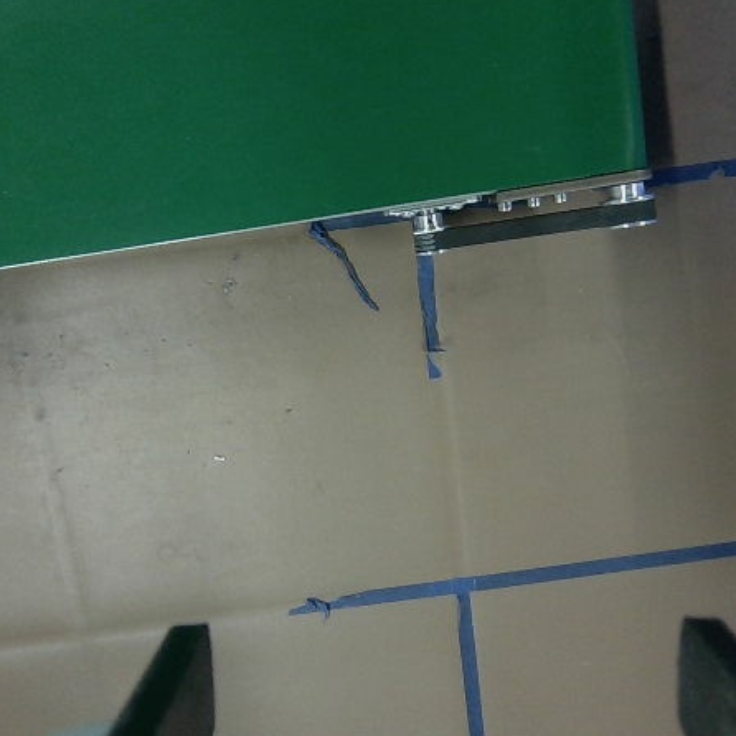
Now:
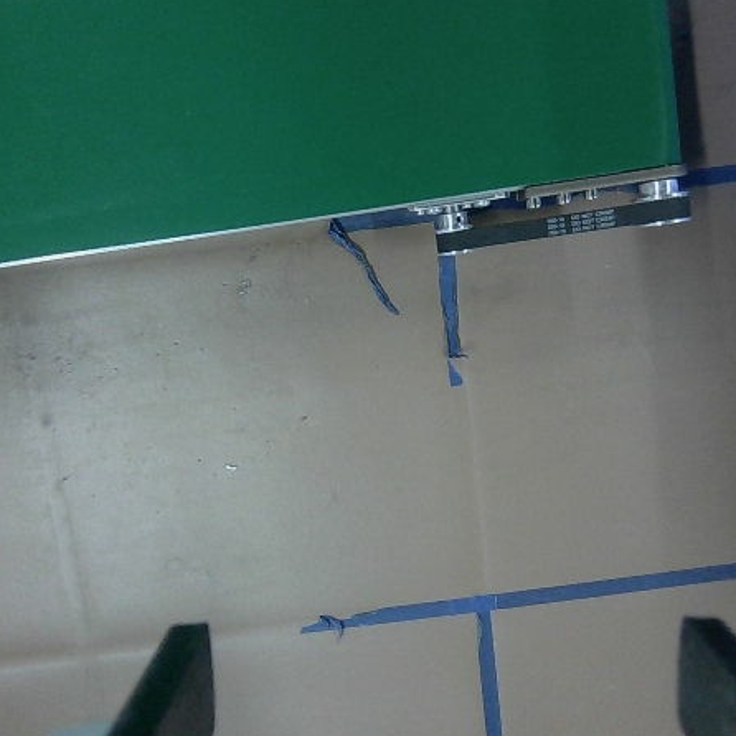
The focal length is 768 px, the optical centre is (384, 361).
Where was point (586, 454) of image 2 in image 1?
[560, 443]
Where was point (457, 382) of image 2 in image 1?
[436, 374]
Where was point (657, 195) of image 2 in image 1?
[624, 199]
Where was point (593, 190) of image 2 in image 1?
[562, 194]
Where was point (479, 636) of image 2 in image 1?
[459, 616]
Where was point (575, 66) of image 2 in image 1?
[544, 74]
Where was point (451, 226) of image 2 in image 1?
[427, 228]
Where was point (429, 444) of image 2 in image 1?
[410, 435]
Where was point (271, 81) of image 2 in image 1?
[251, 90]
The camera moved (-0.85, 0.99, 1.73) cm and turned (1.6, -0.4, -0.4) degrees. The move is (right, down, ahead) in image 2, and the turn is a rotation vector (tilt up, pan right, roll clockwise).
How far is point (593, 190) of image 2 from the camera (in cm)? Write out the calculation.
In image 1: (562, 194)
Lens distortion: small
With the camera's turn undone = (562, 194) rotated by (-1.6, 0.4, 0.4) degrees = (568, 217)
Disparity in y = 217 - 190 = 27 px
Pixels from centre = 217 - 361 = -144 px
Depth = (focal length × move down - pixels from centre × move ahead) / disparity = (768 × 0.99 - (-144) × 1.73) / 27 = (760.32 - (-249.12)) / 27 = 1009.44 / 27 = 37.4 cm
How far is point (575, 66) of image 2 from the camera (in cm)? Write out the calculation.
In image 1: (544, 74)
Lens distortion: small
With the camera's turn undone = (544, 74) rotated by (-1.6, 0.4, 0.4) degrees = (550, 99)
Disparity in y = 99 - 66 = 33 px
Pixels from centre = 99 - 361 = -262 px
Depth = (focal length × move down - pixels from centre × move ahead) / disparity = (768 × 0.99 - (-262) × 1.73) / 33 = (760.32 - (-453.26)) / 33 = 1213.58 / 33 = 36.8 cm
